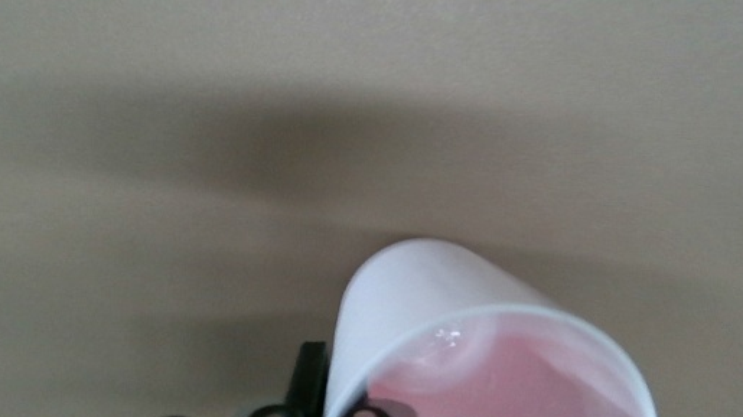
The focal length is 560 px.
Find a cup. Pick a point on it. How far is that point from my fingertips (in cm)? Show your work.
Where the fingertips would meet: at (333, 377), depth ≈ 16.4 cm
Cup: at (476, 370), depth ≈ 19.5 cm
Forward = object depth − fingertip depth = 19.5 − 16.4 = 3.1 cm
Right of the fingertips ≈ 4.8 cm
Down from the fingertips ≈ 0.9 cm
Total distance = √(forward² + right² + down²) = √(3.1² + 4.8² + 0.9²) = 5.8 cm
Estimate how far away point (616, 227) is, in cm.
19.3
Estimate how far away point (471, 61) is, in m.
0.178
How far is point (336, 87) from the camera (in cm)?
17.8
